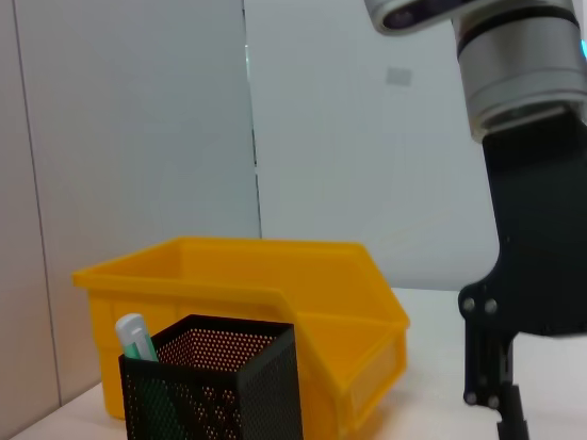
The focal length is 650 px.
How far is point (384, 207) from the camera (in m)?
0.835
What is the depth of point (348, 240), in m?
0.859
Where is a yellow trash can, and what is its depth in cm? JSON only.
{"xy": [325, 288], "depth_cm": 53.2}
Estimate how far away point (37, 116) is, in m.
0.540
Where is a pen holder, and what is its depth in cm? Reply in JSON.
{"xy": [223, 380], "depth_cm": 31.4}
